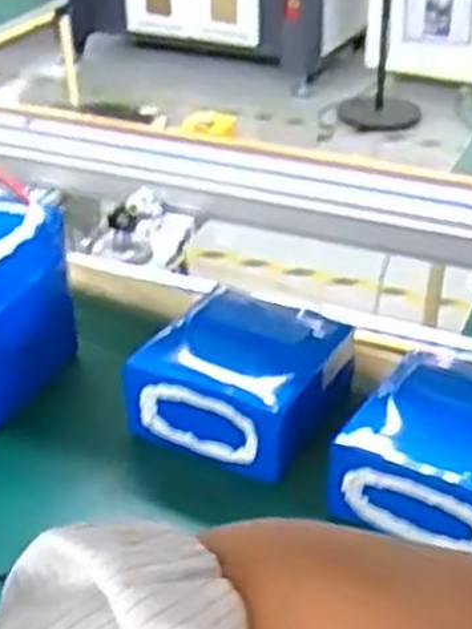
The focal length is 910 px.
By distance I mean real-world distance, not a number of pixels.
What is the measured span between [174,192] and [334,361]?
3.149ft

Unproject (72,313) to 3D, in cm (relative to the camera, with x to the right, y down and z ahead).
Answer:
(-14.8, 0.0, 83.6)

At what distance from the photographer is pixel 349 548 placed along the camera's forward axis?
10.66 inches

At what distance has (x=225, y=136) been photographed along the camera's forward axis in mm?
1662

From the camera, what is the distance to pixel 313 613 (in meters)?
0.266

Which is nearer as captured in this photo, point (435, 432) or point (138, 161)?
point (435, 432)

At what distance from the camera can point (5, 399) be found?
2.528 feet

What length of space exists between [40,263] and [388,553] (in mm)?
541

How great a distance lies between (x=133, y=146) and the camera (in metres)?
1.632

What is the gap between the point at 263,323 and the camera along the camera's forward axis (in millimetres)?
763

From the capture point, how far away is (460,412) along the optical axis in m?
0.667

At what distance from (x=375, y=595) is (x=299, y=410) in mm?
453

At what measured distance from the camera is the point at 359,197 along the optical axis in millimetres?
1647

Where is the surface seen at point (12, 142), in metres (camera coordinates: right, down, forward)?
(-0.364, -0.276, 1.550)

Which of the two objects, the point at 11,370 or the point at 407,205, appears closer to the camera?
the point at 11,370

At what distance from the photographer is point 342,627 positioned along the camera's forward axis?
26.4 centimetres

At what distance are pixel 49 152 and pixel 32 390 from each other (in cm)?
85.6

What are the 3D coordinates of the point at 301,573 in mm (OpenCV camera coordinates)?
(20, 79, 269)

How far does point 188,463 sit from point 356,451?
180 mm

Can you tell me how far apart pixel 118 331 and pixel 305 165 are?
84.8 centimetres

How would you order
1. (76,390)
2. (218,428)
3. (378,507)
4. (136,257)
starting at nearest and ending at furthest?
(378,507)
(218,428)
(76,390)
(136,257)

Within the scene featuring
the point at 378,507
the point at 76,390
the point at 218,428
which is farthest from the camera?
the point at 76,390
